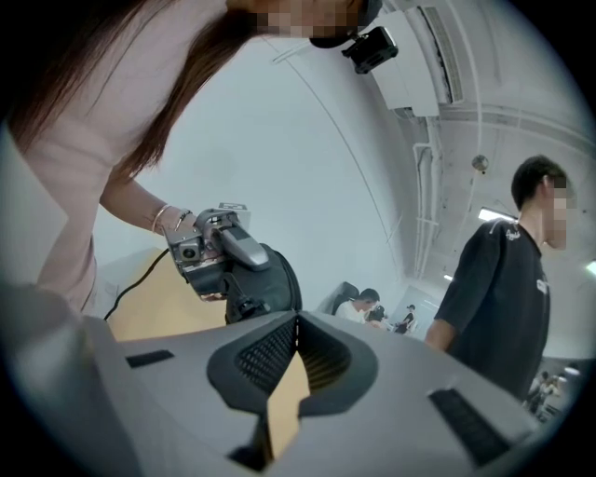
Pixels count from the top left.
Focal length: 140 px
Query: Depth of point x=304, y=165 from the viewer?
Result: approx. 0.941 metres
Query: If I drew a straight line from point x=368, y=115 to point x=293, y=224, how long would it be?
Result: approx. 1.415 metres
Query: Tell me the distance between the camera and point x=308, y=225.
Result: approx. 1.125 metres
Query: Is point x=243, y=155 in front of point x=293, y=224, as seen from the camera?
Result: yes
